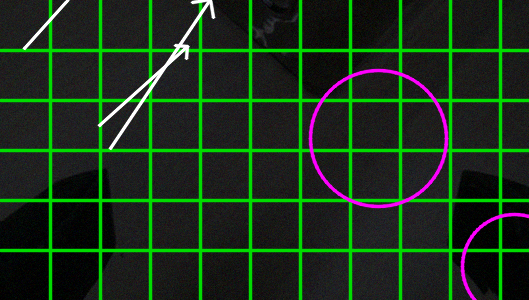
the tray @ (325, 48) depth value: 14.3 cm
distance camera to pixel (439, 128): 18.0 cm
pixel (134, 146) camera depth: 15.5 cm
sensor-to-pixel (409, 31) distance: 19.5 cm
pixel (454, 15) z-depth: 20.2 cm
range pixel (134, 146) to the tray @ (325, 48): 9.4 cm
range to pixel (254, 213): 15.4 cm
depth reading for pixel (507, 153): 18.1 cm
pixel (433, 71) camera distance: 18.9 cm
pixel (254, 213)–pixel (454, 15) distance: 16.1 cm
